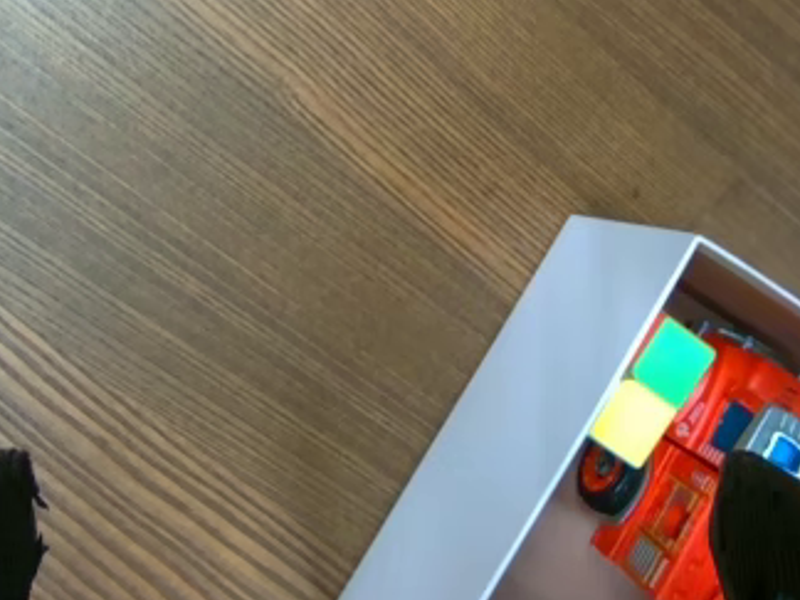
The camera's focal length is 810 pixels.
To bring the tool in line with the toy truck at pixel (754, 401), nudge it right.
The fingertips would draw even with the toy truck after a forward move of 160 millimetres.
